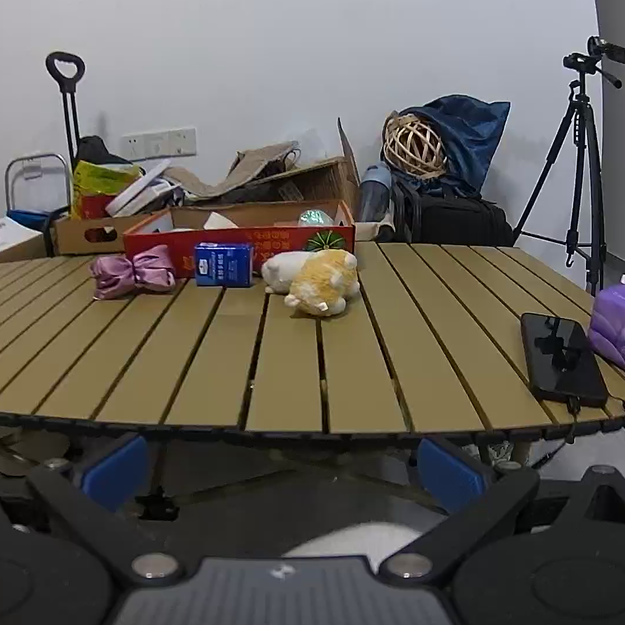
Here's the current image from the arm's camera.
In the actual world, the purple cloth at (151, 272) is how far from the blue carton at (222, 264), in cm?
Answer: My estimate is 9.3 cm.
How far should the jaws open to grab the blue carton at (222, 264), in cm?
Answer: Roughly 7.7 cm.
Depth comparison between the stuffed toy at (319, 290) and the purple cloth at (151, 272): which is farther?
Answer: I'd go with the purple cloth.
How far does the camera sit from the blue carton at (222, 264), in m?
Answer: Estimated at 0.555 m.
